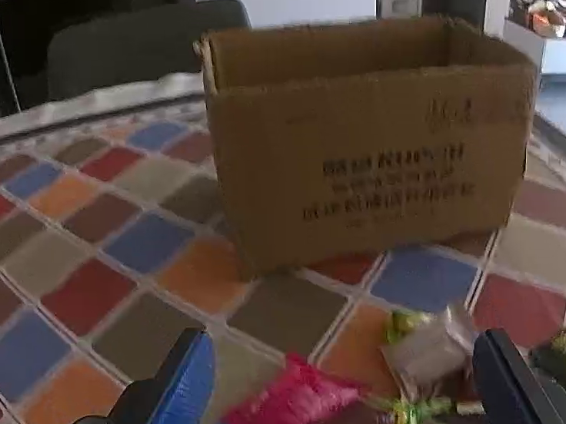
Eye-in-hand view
Would the pale pouch get closer to the centre if the camera's view shifted left?
no
An arm moving in from the image's left side grabs the first object it reaches horizontally. Which is it, the pale pouch or the pink packet seen at (291, 410)?
the pink packet
Holding which one near the lens would still let the robot see more of the scene, the pale pouch or the open cardboard box seen at (364, 146)?
the pale pouch
If both were moved onto an empty tray, which would take up more of its surface, the pale pouch or the open cardboard box seen at (364, 146)?
the open cardboard box
